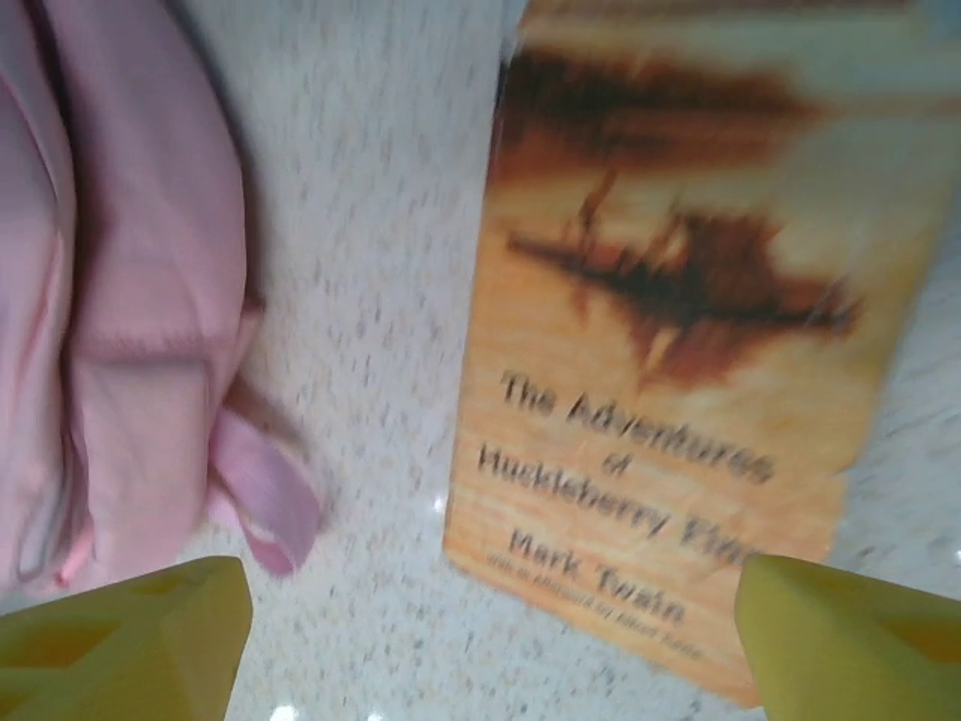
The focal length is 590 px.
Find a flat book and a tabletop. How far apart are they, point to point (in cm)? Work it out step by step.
Flat book: pixel (676, 376), depth ≈ 14.6 cm
Tabletop: pixel (376, 226), depth ≈ 20.4 cm
Gap in the image plane ≈ 9.9 cm
Depth gap = 20.4 - 14.6 = 5.8 cm
Total distance = √(gap in the image plane² + depth gap²) = √(9.9² + 5.8²) = 11.5 cm
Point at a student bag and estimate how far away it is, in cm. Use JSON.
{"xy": [120, 271], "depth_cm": 19.2}
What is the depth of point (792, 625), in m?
0.077
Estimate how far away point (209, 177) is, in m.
0.206
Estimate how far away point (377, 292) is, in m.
0.210
